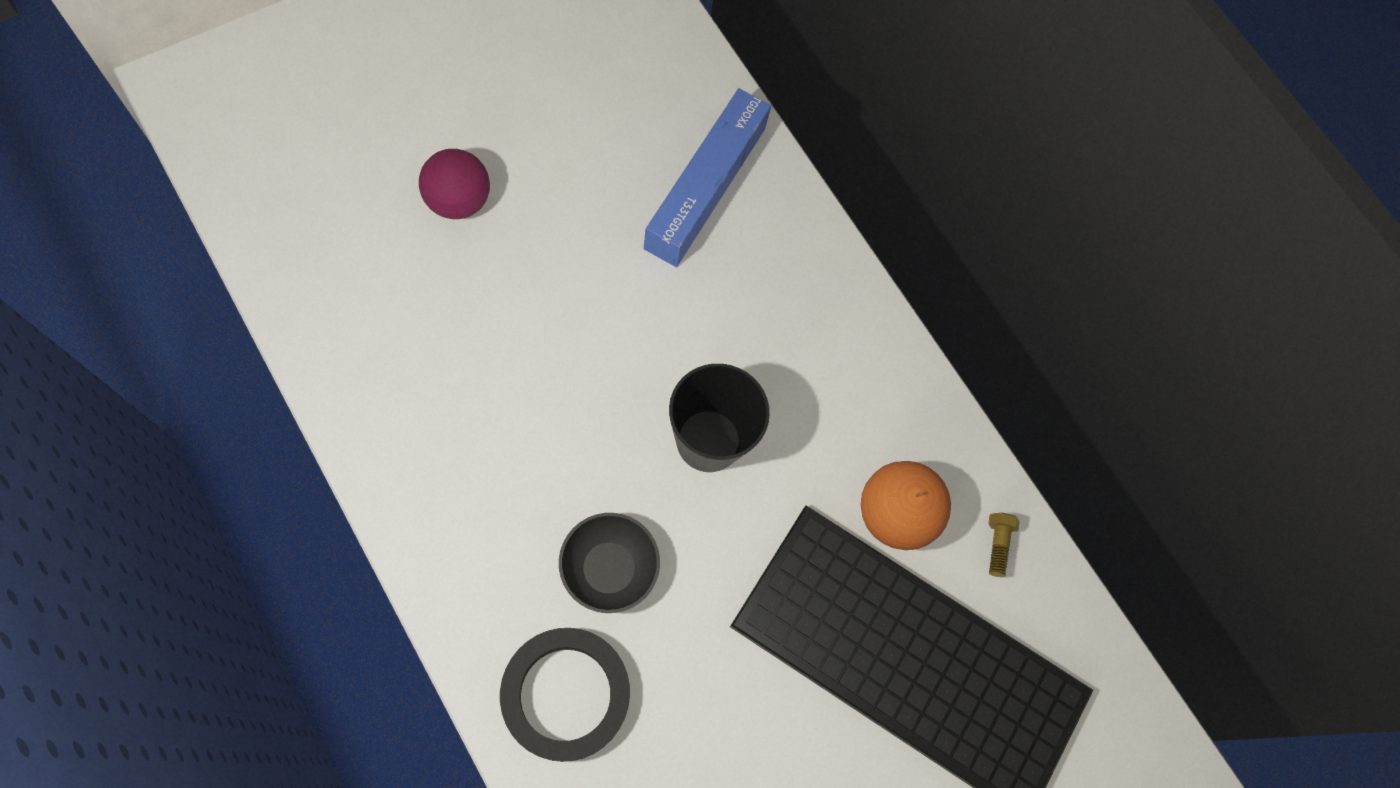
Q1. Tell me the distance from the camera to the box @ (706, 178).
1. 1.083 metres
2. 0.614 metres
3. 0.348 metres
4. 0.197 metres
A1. 1

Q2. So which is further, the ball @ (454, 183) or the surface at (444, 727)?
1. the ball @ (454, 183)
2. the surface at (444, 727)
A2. 2

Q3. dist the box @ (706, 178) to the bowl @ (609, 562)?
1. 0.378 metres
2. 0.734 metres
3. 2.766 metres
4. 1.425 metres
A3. 1

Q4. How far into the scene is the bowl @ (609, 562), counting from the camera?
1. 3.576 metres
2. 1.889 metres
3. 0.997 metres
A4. 3

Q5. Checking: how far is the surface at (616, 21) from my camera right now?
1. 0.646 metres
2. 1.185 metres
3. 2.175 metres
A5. 2

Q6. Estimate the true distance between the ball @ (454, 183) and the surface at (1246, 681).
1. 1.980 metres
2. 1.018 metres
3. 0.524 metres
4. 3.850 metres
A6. 2

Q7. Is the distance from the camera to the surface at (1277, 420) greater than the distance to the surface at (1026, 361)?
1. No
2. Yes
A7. 1

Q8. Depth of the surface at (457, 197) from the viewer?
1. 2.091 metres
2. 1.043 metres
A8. 2

